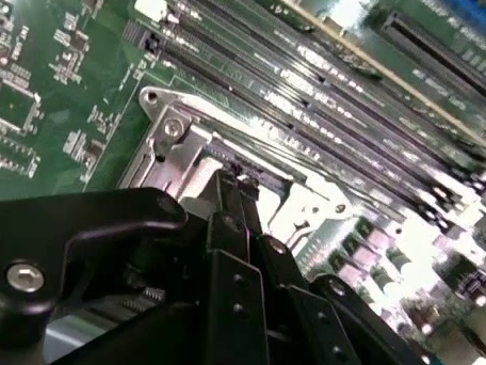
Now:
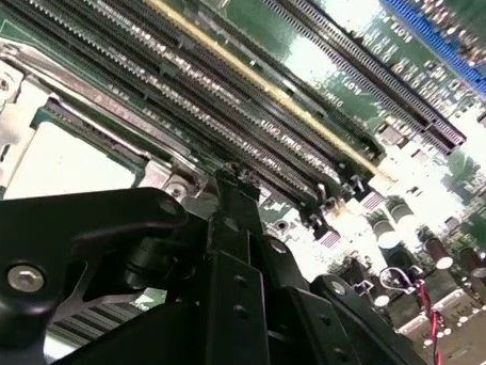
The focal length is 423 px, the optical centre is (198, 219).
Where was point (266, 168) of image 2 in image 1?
[389, 178]
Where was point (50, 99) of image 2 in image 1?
[212, 138]
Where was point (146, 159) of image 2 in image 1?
[290, 182]
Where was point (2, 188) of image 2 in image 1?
hidden
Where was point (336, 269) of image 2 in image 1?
[445, 265]
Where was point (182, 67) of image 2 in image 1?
[323, 100]
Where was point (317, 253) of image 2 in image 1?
[428, 252]
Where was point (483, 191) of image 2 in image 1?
out of view
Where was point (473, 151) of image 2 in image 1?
out of view
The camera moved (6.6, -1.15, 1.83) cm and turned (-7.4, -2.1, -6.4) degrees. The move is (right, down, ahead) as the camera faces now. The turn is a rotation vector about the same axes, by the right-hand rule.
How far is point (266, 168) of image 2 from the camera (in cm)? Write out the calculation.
Match in image 1: (389, 178)
Lens distortion: small
Corrected for the turn = (389, 178) rotated by (7.4, 2.1, 6.4) degrees = (418, 144)
Parallax in x = 418 - 266 = 152 px
Pixels from centre = 418 - 198 = 220 px
Depth = (focal length * move right - pixels from centre * move ahead) / parallax = (423 * 6.6 - 220 * 1.83) / 152 = (2791.8 - 402.6) / 152 = 2389.2 / 152 = 15.7 cm
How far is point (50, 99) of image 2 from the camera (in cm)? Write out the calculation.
Match in image 1: (212, 138)
Lens distortion: small
Corrected for the turn = (212, 138) rotated by (7.4, 2.1, 6.4) degrees = (241, 83)
Parallax in x = 241 - 50 = 191 px
Pixels from centre = 241 - 198 = 43 px
Depth = (focal length * move right - pixels from centre * move ahead) / parallax = (423 * 6.6 - 43 * 1.83) / 191 = (2791.8 - 78.69) / 191 = 2713.11 / 191 = 14.2 cm
